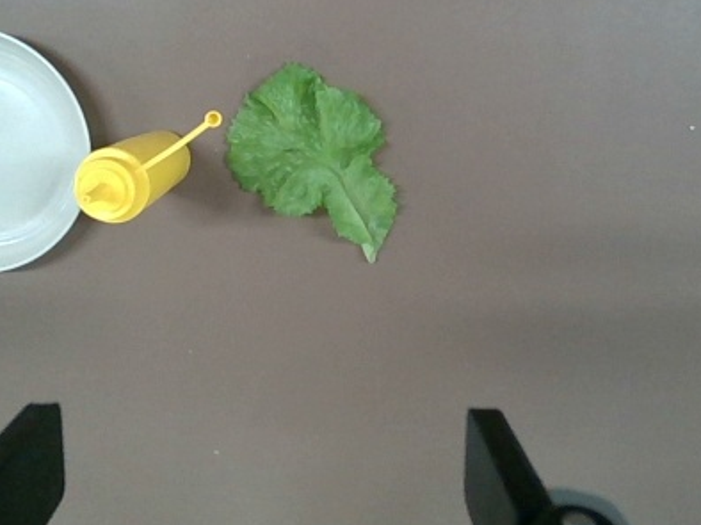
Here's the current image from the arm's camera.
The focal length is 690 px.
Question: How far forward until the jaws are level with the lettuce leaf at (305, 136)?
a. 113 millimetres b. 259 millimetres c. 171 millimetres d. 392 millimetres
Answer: d.

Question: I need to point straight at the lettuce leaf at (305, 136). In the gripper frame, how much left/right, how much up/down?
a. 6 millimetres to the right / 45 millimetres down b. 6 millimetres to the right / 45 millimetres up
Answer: b.

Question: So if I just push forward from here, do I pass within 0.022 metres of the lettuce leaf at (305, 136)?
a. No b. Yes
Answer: a.

